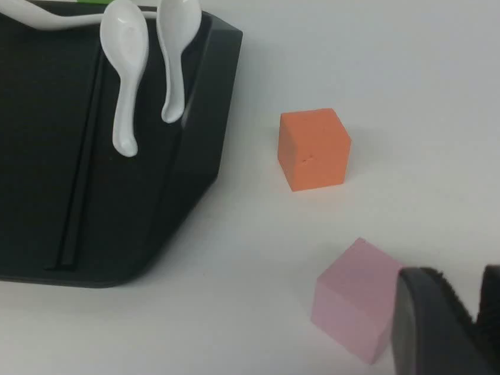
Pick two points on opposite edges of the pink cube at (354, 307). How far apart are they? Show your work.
Physical span ≈ 4.8 cm
Edges: (334, 339), (388, 255)
Span in the image = √((388 − 334)² + (339 − 255)²) = 100 px
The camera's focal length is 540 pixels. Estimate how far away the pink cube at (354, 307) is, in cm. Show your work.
Distance = focal length × physical span ÷ span in the image = 540 × 4.8 ÷ 100 = 25.9 cm
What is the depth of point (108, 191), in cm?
33.0
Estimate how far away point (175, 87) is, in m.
0.398
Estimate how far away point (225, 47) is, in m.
0.438
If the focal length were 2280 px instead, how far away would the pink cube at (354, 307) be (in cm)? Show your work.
Distance = focal length × physical span ÷ span in the image = 2280 × 4.8 ÷ 100 = 109.4 cm
